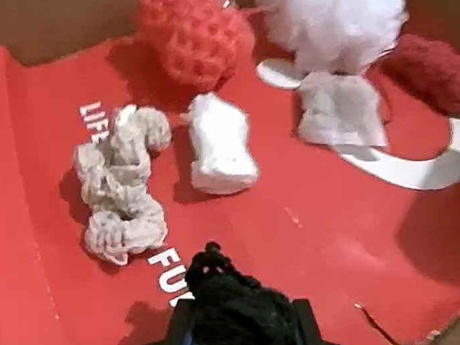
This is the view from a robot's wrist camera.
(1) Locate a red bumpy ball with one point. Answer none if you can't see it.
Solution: (191, 33)
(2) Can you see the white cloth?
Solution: yes
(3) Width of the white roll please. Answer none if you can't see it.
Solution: 2.7 centimeters
